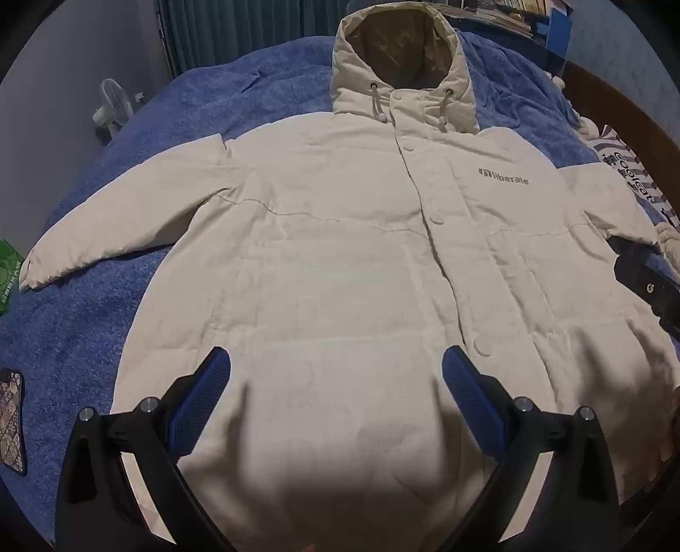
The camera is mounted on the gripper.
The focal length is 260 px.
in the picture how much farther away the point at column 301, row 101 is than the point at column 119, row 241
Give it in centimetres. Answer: Roughly 23.3 cm farther from the camera.
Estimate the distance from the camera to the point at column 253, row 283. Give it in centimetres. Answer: Depth: 18.7 cm.
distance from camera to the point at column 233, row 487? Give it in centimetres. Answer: It's roughly 9.9 cm from the lens.
